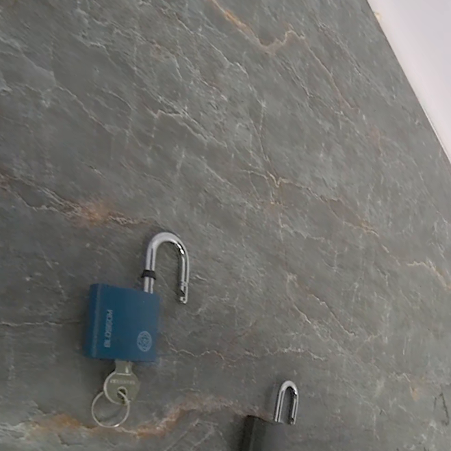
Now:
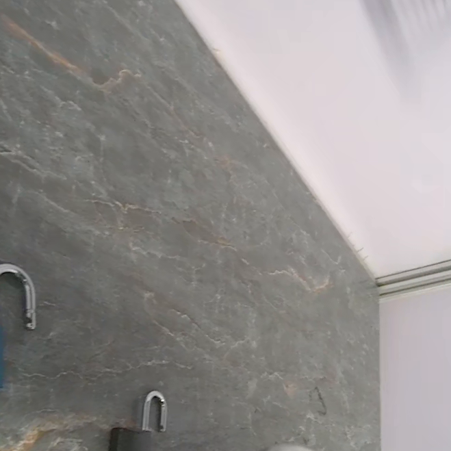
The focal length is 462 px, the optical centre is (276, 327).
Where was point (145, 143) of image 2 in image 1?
[302, 112]
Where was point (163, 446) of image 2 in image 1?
[291, 440]
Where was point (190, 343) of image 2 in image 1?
[326, 333]
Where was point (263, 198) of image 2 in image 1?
[409, 180]
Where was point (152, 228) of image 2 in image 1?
[301, 206]
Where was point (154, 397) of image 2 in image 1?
[288, 388]
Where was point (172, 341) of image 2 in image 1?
[309, 329]
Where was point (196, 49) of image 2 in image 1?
[359, 11]
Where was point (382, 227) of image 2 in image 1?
out of view
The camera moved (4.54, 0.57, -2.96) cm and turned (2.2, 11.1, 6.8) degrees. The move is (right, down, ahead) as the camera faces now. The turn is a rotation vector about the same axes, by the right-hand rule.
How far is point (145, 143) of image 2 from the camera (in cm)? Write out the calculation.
In image 1: (302, 112)
Lens distortion: small, but non-square pixels can throw off triangulation
Depth by eye ≈ 40.9 cm
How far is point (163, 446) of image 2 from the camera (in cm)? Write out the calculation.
In image 1: (291, 440)
Lens distortion: small, but non-square pixels can throw off triangulation
Depth by eye ≈ 37.0 cm
